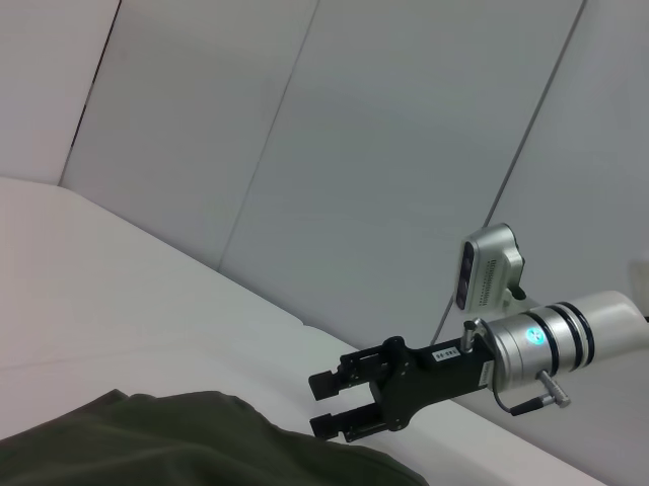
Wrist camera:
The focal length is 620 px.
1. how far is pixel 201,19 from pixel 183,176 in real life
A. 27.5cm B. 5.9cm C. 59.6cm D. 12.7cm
A
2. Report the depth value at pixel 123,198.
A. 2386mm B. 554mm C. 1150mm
C
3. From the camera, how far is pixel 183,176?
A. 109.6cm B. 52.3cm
A
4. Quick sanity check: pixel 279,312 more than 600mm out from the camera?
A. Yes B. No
A
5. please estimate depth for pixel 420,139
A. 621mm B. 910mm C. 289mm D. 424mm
B
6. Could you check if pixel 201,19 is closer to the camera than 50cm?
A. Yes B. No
B
